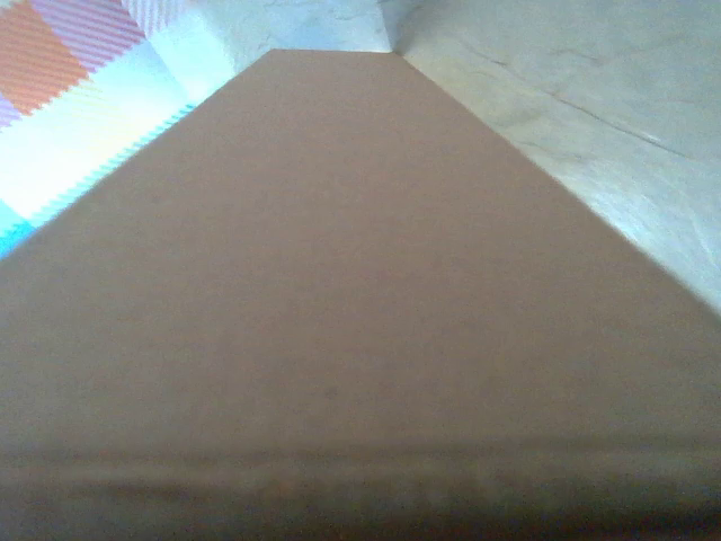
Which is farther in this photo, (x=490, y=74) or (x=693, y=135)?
(x=490, y=74)

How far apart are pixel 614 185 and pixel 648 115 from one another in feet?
0.070

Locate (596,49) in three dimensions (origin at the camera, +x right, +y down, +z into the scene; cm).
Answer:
(4.8, -4.4, 8.6)

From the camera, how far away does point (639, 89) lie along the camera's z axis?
0.279 feet

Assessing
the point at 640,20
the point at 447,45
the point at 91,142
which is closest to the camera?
the point at 640,20

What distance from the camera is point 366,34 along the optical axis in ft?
0.478

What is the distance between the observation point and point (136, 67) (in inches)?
21.45

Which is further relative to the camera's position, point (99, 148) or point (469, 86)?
point (99, 148)

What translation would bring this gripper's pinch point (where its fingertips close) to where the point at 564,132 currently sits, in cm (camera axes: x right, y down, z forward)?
(4.9, -6.9, 1.4)

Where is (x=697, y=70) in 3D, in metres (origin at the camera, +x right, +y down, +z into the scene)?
(0.058, -0.034, 0.075)

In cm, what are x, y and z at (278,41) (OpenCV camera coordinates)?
(-3.6, -10.8, 20.6)

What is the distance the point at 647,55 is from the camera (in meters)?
0.080

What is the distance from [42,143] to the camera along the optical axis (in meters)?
0.527

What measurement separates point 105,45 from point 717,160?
24.46 inches

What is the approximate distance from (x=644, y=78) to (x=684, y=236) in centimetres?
3.8

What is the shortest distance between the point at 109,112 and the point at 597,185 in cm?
60.0

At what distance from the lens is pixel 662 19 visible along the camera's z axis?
7.4 cm

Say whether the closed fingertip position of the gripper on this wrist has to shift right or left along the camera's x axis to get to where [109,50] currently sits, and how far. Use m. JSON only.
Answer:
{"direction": "left", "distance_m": 0.295}

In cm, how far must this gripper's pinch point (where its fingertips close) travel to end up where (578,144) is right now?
8.5

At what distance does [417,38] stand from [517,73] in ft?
0.116

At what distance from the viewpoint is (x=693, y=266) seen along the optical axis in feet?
0.337

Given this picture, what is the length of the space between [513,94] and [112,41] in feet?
1.881

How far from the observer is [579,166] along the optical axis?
0.110 m

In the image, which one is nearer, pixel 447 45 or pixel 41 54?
pixel 447 45

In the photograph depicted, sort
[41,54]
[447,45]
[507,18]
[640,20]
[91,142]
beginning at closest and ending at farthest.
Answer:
1. [640,20]
2. [507,18]
3. [447,45]
4. [41,54]
5. [91,142]

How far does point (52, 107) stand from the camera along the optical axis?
1.697 feet
